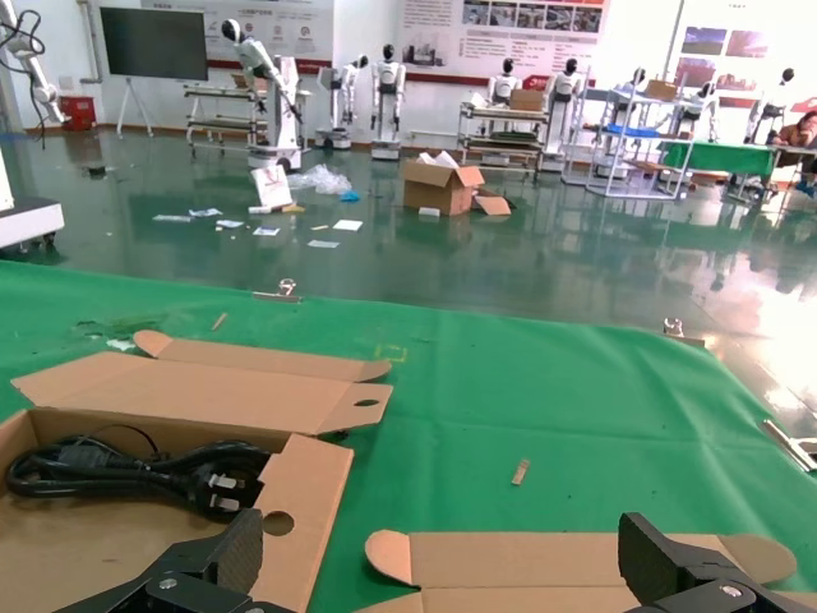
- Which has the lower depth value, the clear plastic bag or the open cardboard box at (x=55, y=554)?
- The open cardboard box.
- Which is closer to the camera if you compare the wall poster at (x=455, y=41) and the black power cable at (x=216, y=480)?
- The black power cable.
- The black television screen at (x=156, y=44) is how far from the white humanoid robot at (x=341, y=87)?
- 204.2 centimetres.
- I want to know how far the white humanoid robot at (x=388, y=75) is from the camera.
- 555.2 centimetres.
